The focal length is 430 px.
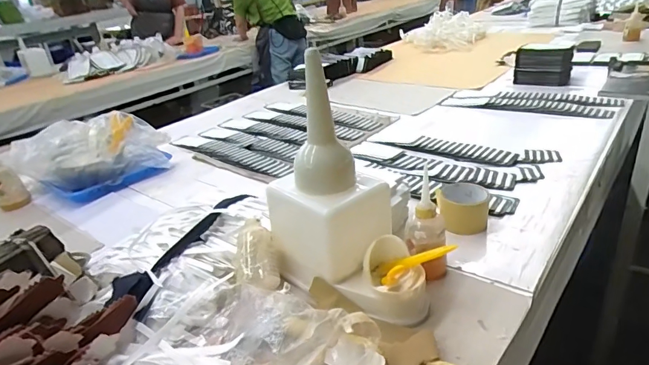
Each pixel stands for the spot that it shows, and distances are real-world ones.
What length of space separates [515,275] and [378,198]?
246mm

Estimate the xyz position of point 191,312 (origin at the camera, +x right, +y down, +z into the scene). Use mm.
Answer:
(-188, 184, 611)

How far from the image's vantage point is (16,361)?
0.488 meters

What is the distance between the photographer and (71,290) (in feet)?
2.085

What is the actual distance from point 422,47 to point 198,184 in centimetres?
182.9

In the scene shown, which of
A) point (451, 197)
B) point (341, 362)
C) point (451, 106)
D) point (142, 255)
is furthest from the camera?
point (451, 106)

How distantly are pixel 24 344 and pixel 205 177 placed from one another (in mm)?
650

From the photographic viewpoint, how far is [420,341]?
522 mm

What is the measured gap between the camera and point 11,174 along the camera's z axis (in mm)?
1082

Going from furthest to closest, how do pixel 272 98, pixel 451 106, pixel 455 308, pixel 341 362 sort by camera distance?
pixel 272 98
pixel 451 106
pixel 455 308
pixel 341 362

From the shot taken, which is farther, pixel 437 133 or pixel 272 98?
pixel 272 98

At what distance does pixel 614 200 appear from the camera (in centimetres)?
128.5

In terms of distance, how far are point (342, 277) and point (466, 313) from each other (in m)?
0.176

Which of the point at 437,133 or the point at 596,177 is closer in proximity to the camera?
the point at 596,177

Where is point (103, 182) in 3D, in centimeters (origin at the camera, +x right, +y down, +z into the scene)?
(-56.0, 0.1, 109.1)

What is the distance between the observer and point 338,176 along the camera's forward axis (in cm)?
62.7

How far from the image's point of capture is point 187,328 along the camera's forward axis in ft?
2.000

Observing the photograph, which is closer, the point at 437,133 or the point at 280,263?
the point at 280,263

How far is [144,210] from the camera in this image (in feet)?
3.172

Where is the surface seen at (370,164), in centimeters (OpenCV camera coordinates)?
(11.1, -4.5, 105.3)

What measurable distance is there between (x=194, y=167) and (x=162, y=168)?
83 mm

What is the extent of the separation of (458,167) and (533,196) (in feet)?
0.576

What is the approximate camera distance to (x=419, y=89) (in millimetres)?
1707
